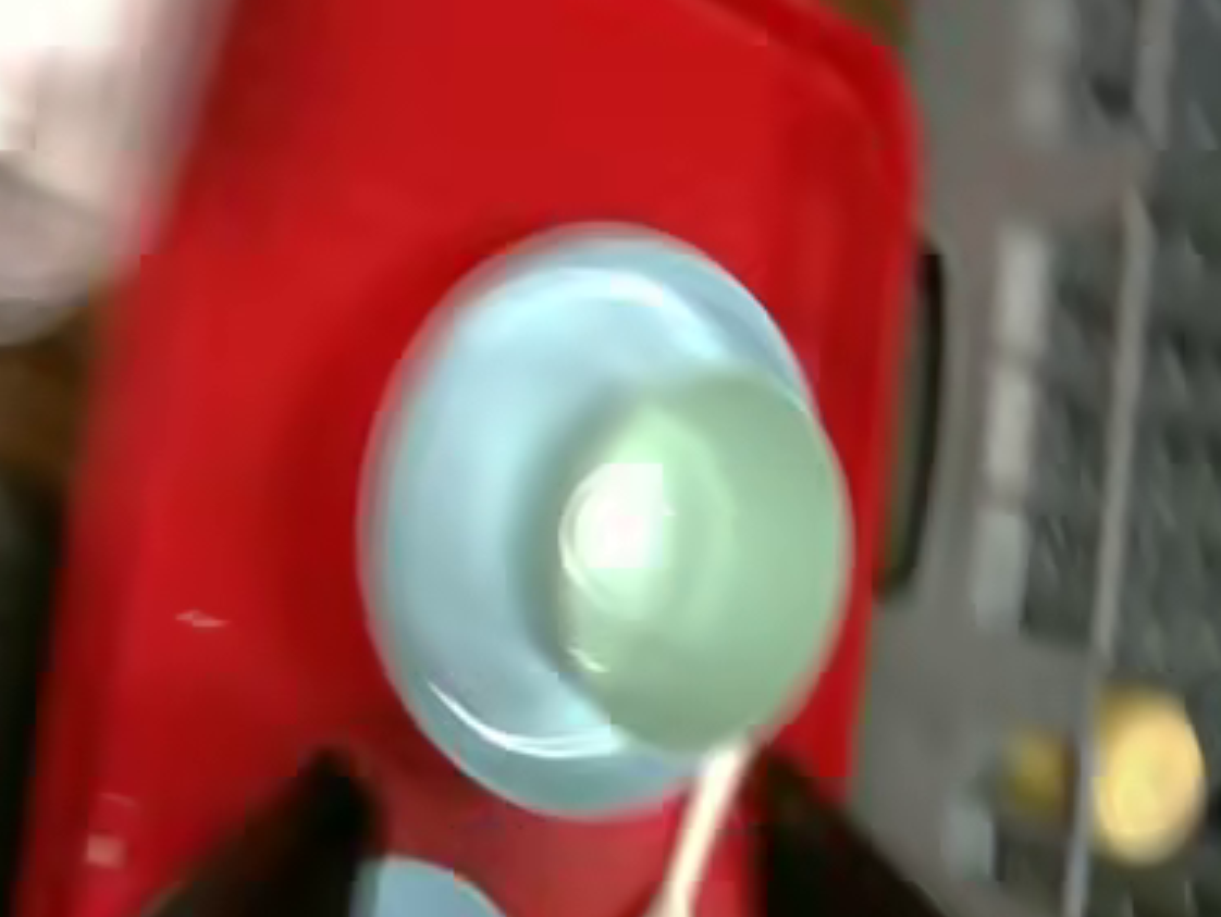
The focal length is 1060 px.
How wide is the bowl at column 605, row 500 from the gripper's point of view in cm? -> About 15.6 cm.
Distance of the red tray at column 517, row 66 from the lens in cm? -> About 33.3 cm.
For the log: distance between the red tray at column 517, row 66 and the bowl at column 605, row 500 in cm? -> About 14.4 cm.
What's the depth of the bowl at column 605, row 500 in this frame in cm? -> About 35.9 cm.
